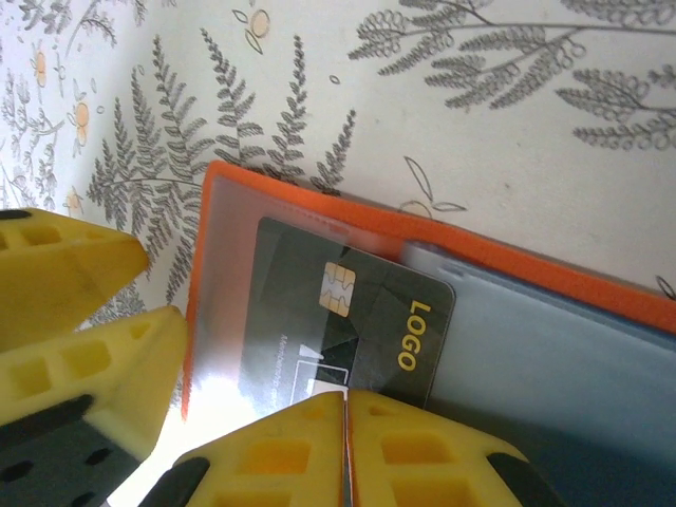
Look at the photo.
* **depth reading for the spot at column 527, row 139:** 7.7 centimeters
* **the spot at column 124, row 402 distance to camera:** 9.9 centimeters
* **true distance the spot at column 372, row 70 to the spot at column 124, row 402:** 10.0 centimeters
